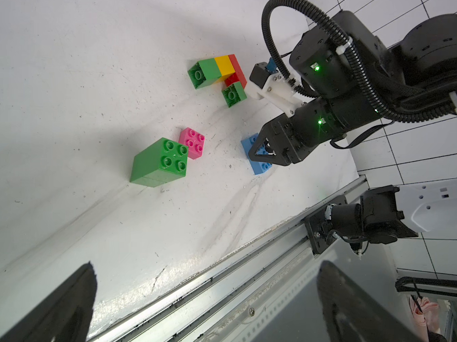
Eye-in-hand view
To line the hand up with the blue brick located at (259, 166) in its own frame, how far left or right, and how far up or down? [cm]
Right: 11.1 centimeters, down: 13.3 centimeters
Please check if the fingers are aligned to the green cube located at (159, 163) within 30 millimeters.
No
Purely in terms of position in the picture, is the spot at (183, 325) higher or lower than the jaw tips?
Lower
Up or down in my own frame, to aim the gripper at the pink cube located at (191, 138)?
Down
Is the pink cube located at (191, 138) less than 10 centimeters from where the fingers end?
No
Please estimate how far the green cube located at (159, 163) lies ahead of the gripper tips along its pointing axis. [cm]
12.6 centimeters
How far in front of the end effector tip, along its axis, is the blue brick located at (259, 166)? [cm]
28.2 centimeters
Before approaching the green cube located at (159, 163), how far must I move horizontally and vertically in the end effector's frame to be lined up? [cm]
Left: 3.6 centimeters, down: 3.0 centimeters
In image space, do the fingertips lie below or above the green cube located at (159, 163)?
Below
